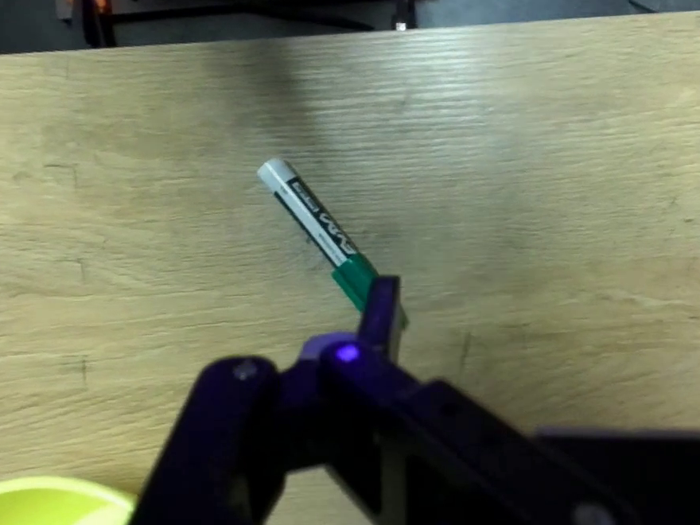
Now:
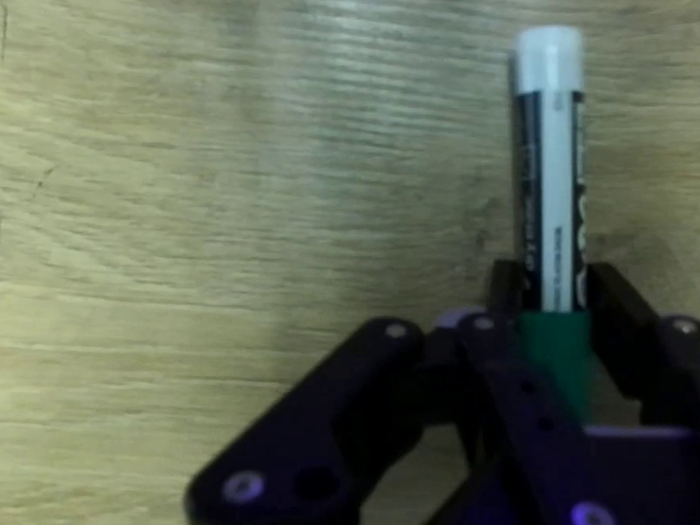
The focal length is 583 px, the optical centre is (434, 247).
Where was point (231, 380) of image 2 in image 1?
[203, 324]
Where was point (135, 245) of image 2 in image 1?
[149, 268]
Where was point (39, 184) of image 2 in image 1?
[101, 247]
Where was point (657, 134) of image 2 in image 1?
[382, 176]
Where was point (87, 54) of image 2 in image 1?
[114, 185]
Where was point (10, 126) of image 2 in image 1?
[84, 223]
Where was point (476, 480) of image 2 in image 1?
on the gripper
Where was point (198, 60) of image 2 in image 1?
[164, 179]
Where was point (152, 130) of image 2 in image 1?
[148, 214]
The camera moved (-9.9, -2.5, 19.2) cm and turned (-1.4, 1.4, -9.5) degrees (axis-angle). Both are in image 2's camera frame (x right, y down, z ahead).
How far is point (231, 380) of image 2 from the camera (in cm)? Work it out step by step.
In image 1: (203, 324)
Lens distortion: small
Corrected for the turn = (203, 324) rotated by (1.4, -1.4, 9.5) degrees = (178, 270)
Parallax in y = 270 - 380 = -110 px
Pixels from centre = 270 - 247 = 23 px
Depth = (focal length × move down - pixels from centre × move ahead) / parallax = (583 × (-2.5) - 23 × 19.2) / (-110) = (-1457.5 - 441.6) / (-110) = -1899.1 / (-110) = 17.3 cm
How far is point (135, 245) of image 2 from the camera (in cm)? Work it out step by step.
In image 1: (149, 268)
Lens distortion: small
Corrected for the turn = (149, 268) rotated by (1.4, -1.4, 9.5) degrees = (133, 205)
Parallax in y = 205 - 245 = -40 px
Pixels from centre = 205 - 247 = -42 px
Depth = (focal length × move down - pixels from centre × move ahead) / parallax = (583 × (-2.5) - (-42) × 19.2) / (-40) = (-1457.5 - (-806.4)) / (-40) = -651.1 / (-40) = 16.3 cm
